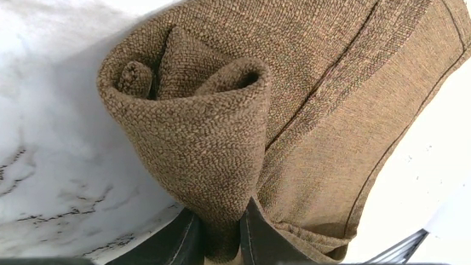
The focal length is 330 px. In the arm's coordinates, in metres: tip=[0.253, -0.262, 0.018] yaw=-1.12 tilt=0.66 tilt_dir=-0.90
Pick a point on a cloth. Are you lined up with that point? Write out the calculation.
Cloth: pixel (321, 28)
Where the gripper would land if it went straight down: (212, 191)
Gap right in the picture: about 0.047 m
Gap up in the picture: about 0.066 m
Picture right, in the arm's axes = (cos(yaw), sin(yaw)) = (cos(-1.12), sin(-1.12)) = (0.436, -0.900)
Picture up, in the arm's axes = (-sin(yaw), cos(yaw)) = (0.900, 0.436)
Move = gap right * picture right + gap up * picture up = 0.047 * (0.436, -0.900) + 0.066 * (0.900, 0.436) = (0.080, -0.014) m
New position = tip + move = (0.253, -0.262) + (0.080, -0.014) = (0.333, -0.276) m
Distance to move = sqrt(0.080^2 + (-0.014)^2) = 0.081 m
Lined up (within 0.02 m)? 0.081 >= 0.02, so no
